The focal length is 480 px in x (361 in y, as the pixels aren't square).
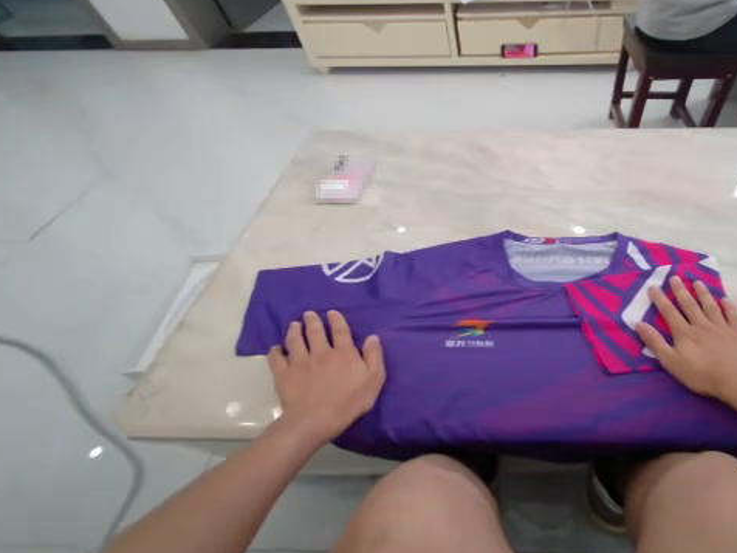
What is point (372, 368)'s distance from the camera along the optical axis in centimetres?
56.0

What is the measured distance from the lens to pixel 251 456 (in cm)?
40.9

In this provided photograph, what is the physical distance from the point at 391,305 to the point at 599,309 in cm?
26.1

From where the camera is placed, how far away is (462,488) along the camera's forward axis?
34.1 cm

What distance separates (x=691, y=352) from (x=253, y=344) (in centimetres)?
49.9

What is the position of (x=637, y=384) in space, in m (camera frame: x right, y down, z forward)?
(0.284, 0.157, 0.491)

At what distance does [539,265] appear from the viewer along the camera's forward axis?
0.62 m

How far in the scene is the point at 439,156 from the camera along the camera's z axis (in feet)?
2.78

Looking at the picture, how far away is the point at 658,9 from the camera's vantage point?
906 millimetres

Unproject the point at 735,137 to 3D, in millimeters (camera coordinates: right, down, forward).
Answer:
(681, -342, 728)

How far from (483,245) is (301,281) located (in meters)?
0.25

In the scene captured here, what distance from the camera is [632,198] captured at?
67.2 cm

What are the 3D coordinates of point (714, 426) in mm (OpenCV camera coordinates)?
(343, 206, 448)

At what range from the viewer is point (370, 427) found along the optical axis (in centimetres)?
55.3

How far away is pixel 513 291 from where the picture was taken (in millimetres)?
608
